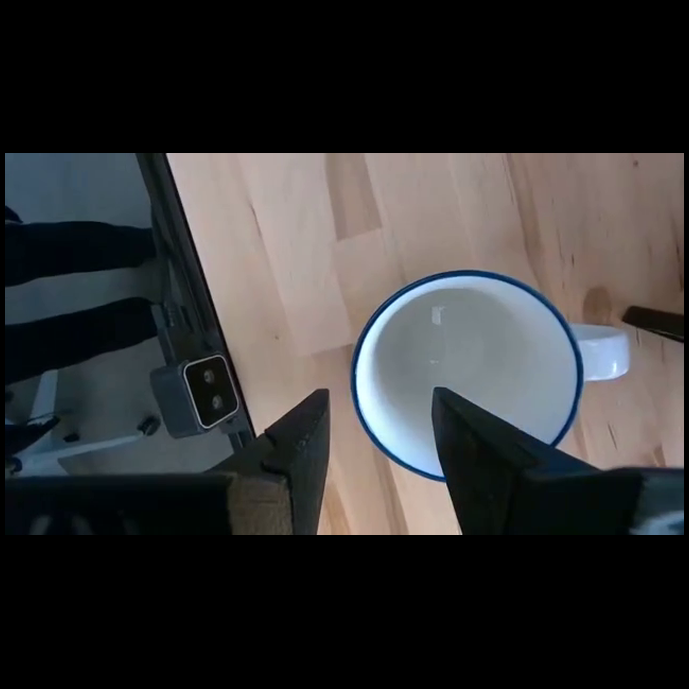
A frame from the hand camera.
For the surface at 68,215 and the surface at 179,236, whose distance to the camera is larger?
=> My answer is the surface at 68,215.
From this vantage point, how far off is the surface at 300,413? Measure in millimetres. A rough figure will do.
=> Depth: 85 millimeters.
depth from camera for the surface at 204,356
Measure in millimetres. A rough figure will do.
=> It's roughly 236 millimeters from the lens.
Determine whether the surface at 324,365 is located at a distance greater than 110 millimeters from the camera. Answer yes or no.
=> yes
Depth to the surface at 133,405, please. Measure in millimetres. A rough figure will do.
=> 1230 millimeters from the camera.
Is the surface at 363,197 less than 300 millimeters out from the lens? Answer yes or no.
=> yes
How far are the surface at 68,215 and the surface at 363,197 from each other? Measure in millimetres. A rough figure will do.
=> Approximately 1505 millimeters.
